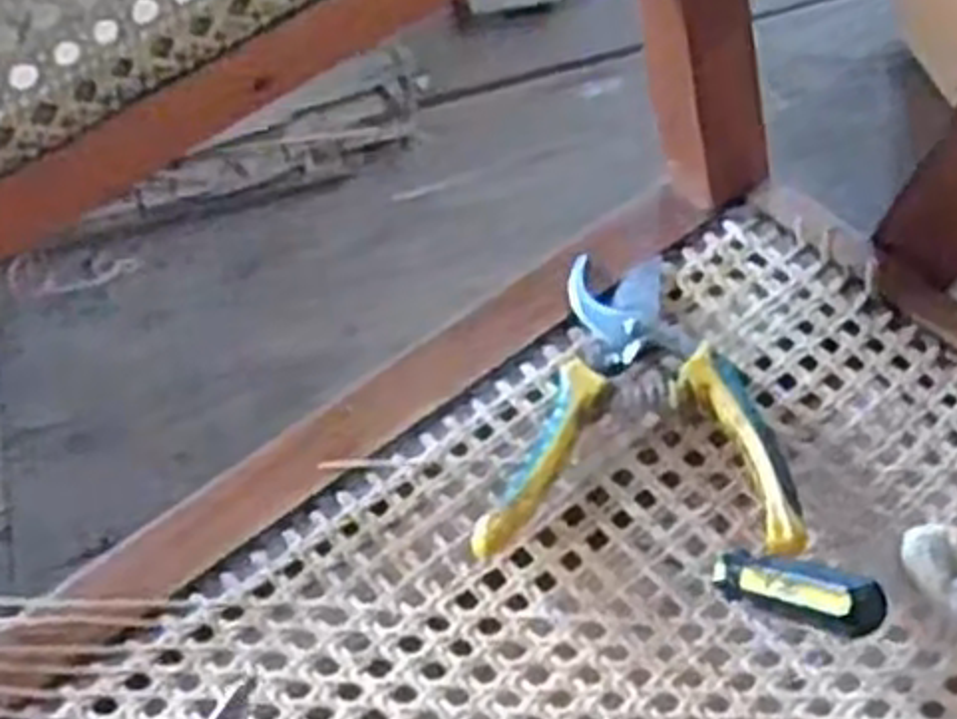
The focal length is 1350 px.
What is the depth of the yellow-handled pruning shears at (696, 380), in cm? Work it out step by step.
Opposite edges: (471, 534), (807, 534)
Real size across the view ≈ 15.4 cm
Size in the image = 807 - 471 = 336 px
Depth = focal length × real size / size in the image = 1350 × 15.4 / 336 = 61.9 cm
